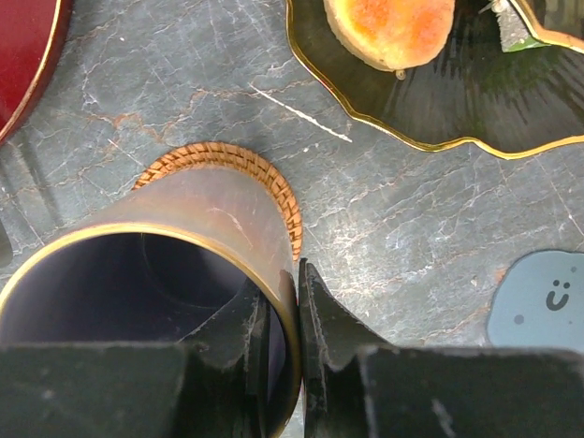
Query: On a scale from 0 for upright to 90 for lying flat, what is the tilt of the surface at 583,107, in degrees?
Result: 48
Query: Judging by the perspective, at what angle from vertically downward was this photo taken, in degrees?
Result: 10
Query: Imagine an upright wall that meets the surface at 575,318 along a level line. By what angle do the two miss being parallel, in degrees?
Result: 89
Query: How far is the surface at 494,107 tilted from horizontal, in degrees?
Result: 38
